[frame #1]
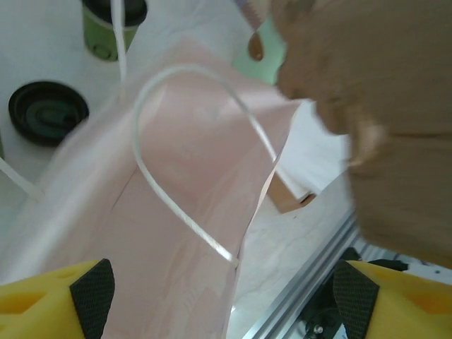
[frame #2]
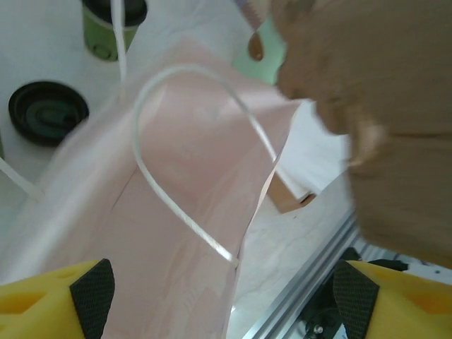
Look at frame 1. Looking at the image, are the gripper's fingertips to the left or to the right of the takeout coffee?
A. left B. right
B

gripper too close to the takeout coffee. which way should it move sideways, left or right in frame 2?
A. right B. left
A

